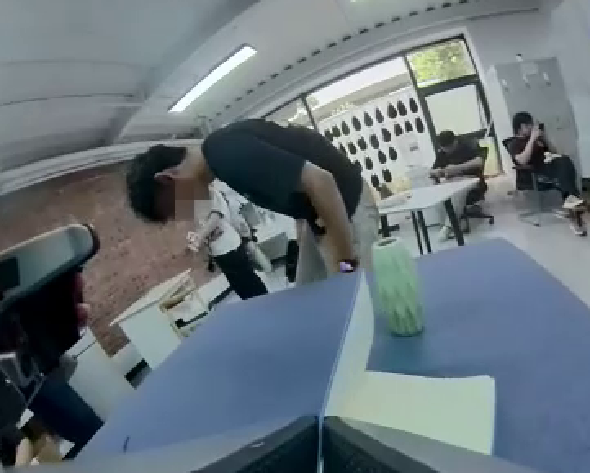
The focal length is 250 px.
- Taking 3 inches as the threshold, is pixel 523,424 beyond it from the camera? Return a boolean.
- true
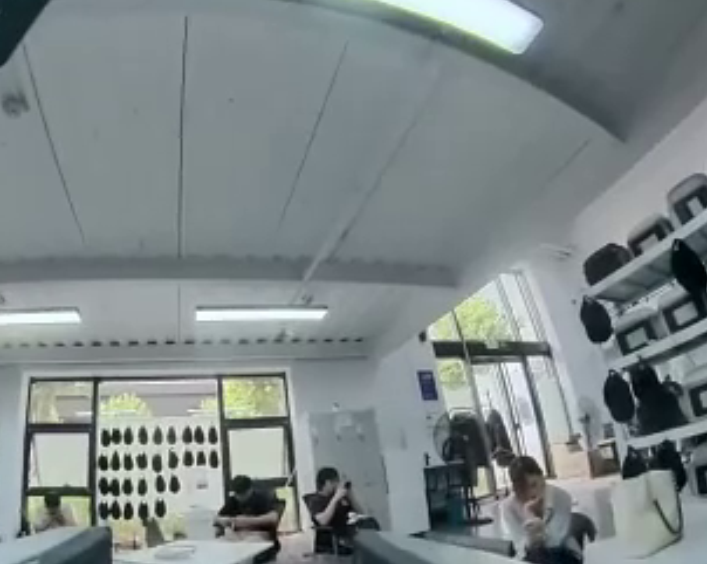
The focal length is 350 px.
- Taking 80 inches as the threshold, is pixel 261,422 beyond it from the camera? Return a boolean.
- true
